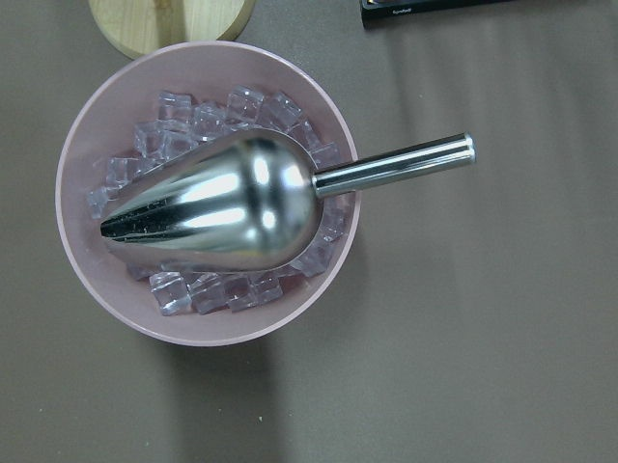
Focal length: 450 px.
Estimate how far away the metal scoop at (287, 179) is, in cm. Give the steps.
Physical size ≈ 8.0 cm
Opposite edges: (287, 136), (287, 261)
Size in pixels = 261 - 136 = 125 px
Depth = focal length × physical size / size in pixels = 450 × 8.0 / 125 = 28.8 cm
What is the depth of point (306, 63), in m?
0.390
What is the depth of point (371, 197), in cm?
38.0
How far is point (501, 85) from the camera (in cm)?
38.1
